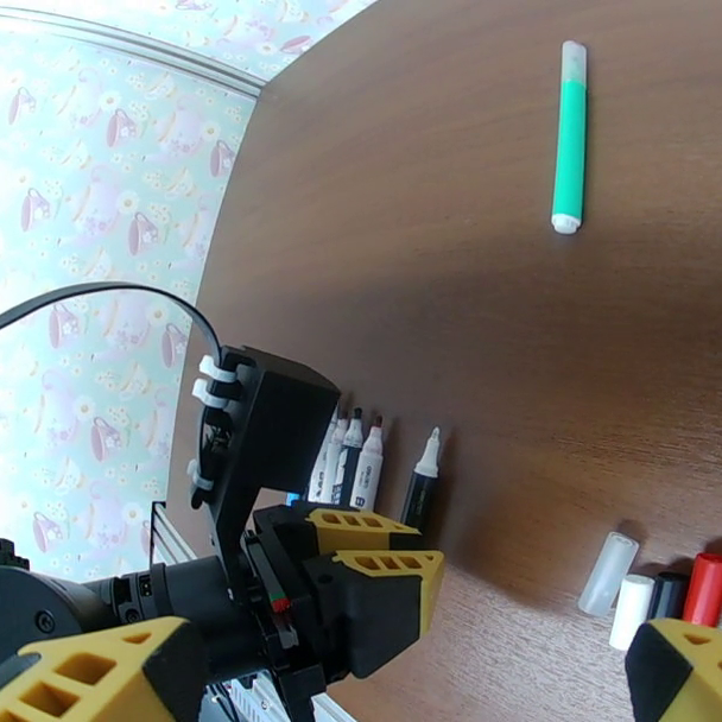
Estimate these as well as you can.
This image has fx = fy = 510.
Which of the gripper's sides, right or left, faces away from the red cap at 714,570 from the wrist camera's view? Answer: left
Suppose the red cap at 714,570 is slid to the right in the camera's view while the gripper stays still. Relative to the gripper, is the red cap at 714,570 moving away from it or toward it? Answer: away from it
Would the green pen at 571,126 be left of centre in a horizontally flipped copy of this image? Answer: yes
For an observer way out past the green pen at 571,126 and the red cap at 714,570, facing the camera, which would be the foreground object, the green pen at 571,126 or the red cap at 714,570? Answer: the green pen
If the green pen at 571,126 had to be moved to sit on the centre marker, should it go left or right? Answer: left
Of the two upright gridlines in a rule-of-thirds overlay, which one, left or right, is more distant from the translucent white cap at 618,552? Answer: left
